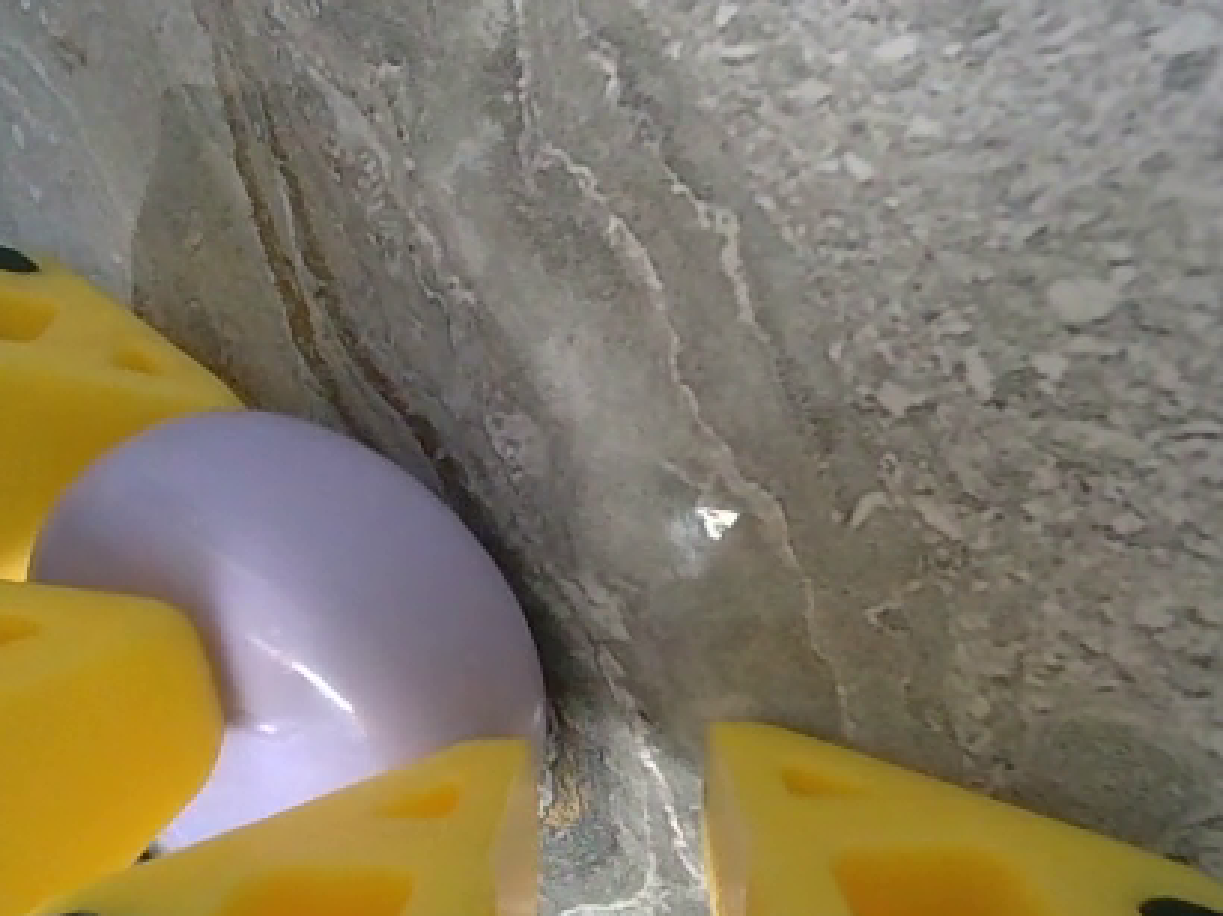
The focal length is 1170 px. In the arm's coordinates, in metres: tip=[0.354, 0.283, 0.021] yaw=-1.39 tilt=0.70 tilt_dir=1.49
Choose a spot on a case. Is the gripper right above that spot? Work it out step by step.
Case: pixel (290, 625)
Where the gripper would land: (662, 748)
Offset right in the image: about -0.017 m
Offset up in the image: about 0.016 m
Image right, in the arm's axes = (cos(yaw), sin(yaw)) = (cos(-1.39), sin(-1.39)) = (0.180, -0.984)
Image up, in the arm's axes = (-sin(yaw), cos(yaw)) = (0.984, 0.180)
Move = offset right * image right + offset up * image up = -0.017 * (0.180, -0.984) + 0.016 * (0.984, 0.180) = (0.013, 0.020) m
Goal = tip + move = (0.354, 0.283) + (0.013, 0.020) = (0.367, 0.303) m
Length of the move = sqrt(0.013^2 + 0.020^2) = 0.024 m
Lined up (within 0.02 m)? 0.024 >= 0.02, so no
